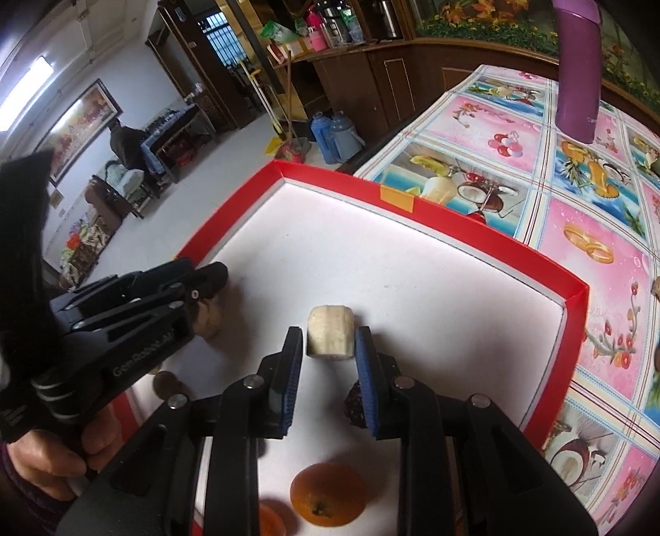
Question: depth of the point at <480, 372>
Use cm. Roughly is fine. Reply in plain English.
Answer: Measured from the camera, the point at <480, 372> is 10 centimetres away.

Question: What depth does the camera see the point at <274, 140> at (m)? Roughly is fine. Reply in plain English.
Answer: The camera is separated from the point at <274, 140> by 2.09 metres.

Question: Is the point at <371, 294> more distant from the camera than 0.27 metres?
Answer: no

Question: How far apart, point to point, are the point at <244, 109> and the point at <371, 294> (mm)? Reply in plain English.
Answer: Taking depth into account, the point at <244, 109> and the point at <371, 294> are 3850 millimetres apart.

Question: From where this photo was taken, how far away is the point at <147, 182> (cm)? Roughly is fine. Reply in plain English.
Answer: The camera sees the point at <147, 182> at a depth of 258 centimetres.

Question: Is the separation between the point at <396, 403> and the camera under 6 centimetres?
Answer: no

